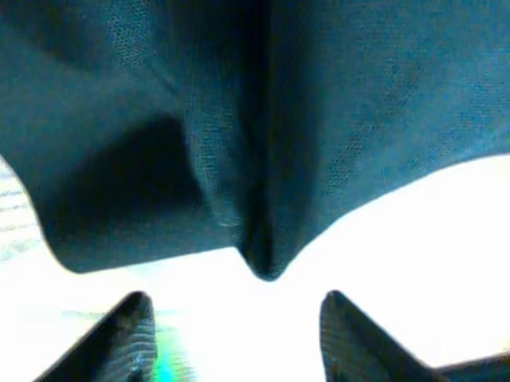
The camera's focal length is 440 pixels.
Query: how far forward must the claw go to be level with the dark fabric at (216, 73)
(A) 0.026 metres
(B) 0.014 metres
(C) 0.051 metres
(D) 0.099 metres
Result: (C)
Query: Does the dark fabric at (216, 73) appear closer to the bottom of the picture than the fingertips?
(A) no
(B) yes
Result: (A)
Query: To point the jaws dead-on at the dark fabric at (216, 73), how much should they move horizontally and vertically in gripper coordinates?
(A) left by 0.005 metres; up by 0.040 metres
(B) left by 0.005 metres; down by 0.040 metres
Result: (A)
